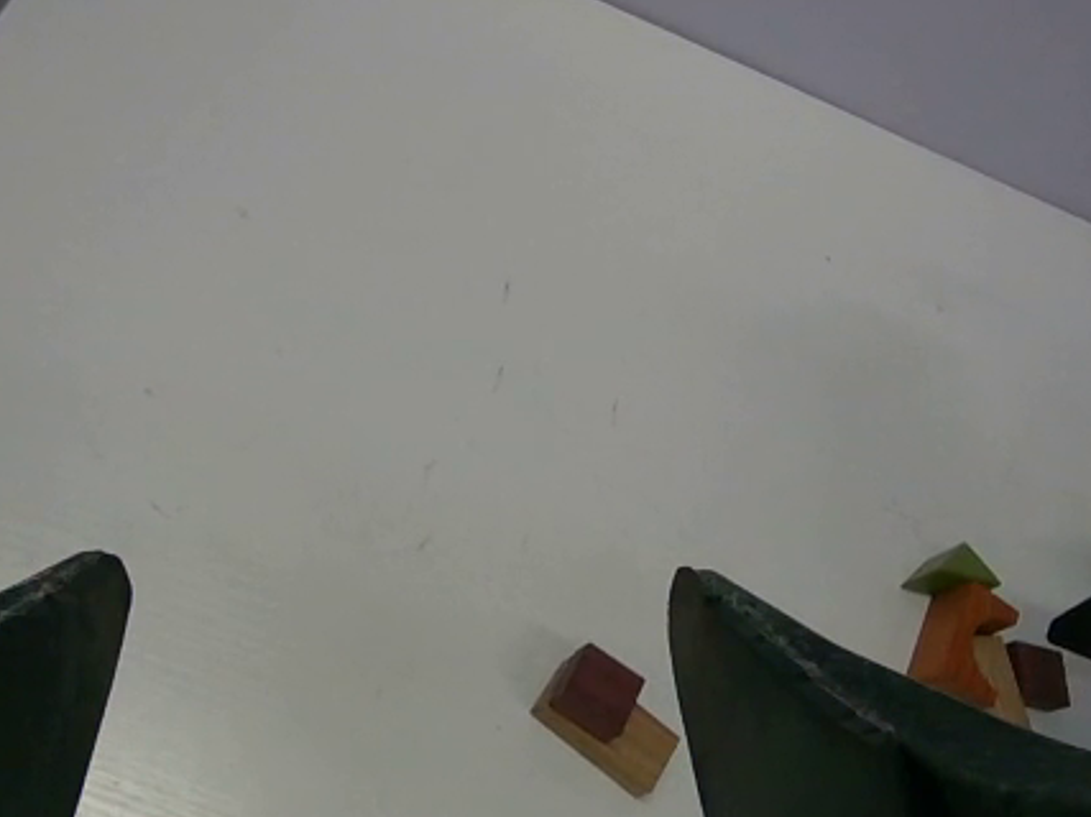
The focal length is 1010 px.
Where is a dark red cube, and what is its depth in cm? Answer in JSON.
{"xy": [1041, 677], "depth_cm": 50.4}
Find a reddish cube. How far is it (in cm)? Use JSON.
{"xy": [594, 690], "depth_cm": 41.6}
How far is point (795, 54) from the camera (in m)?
0.660
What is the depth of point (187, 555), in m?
0.419
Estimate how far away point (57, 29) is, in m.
0.516
